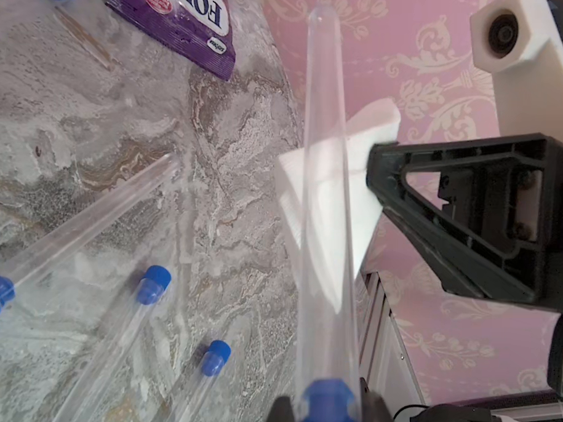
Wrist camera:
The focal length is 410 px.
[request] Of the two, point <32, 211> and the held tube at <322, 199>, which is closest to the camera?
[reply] held tube at <322, 199>
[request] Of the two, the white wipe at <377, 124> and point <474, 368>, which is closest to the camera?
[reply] white wipe at <377, 124>
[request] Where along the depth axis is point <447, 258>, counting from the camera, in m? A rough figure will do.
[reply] 0.16
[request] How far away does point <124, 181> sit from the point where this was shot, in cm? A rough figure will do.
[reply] 28
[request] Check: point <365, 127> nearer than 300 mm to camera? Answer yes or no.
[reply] yes
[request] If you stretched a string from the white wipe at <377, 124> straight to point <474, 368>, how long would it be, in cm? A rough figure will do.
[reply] 71
